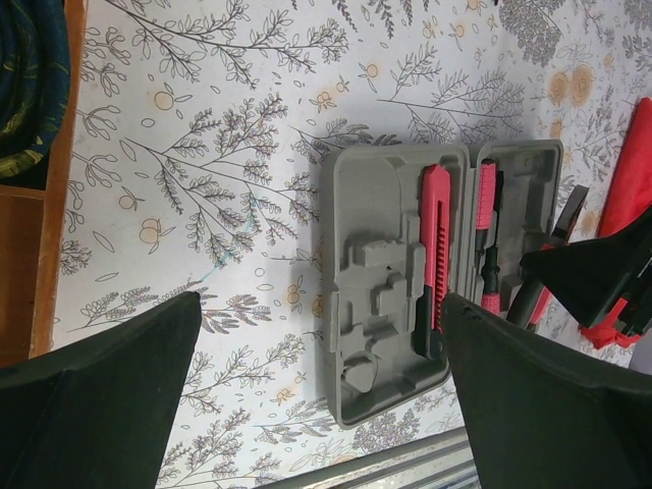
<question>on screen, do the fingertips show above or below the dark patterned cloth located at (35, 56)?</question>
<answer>below</answer>
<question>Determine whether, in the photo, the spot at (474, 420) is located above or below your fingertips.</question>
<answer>below</answer>
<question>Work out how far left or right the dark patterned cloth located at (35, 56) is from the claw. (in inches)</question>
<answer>left: 3.7</answer>
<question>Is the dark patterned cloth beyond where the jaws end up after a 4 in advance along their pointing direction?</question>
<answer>no</answer>
